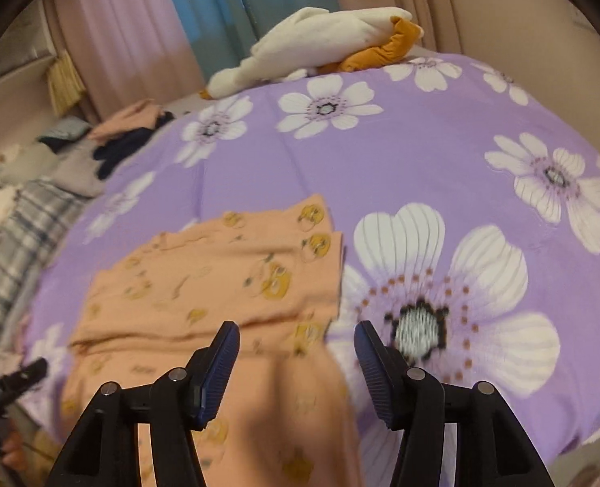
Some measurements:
Between the surface at (298, 114) and the surface at (315, 403), what's the distance, in centimeters? Just the number.

54.6

Roughly how far is the surface at (316, 160) from the surface at (362, 177) in the actual scene, in centimeters? Just the number.

8.9

Given the surface at (246, 230) and the surface at (298, 114), return the one closer to the camera.

surface at (246, 230)

Along the viewing direction, how far away is the surface at (316, 160), in centimeters? Just the number.

35.3

depth check: the surface at (285, 92) vs the surface at (343, 456), which is farther

surface at (285, 92)

What's the z-distance of the surface at (362, 177) from the camera, in centimeters? Just the number.

29.3

The surface at (315, 403) is less than 22cm from camera, true?

Yes.

Can you estimate how far the surface at (246, 230) is from the surface at (343, 456), in centimeters? Just the number.

23.2

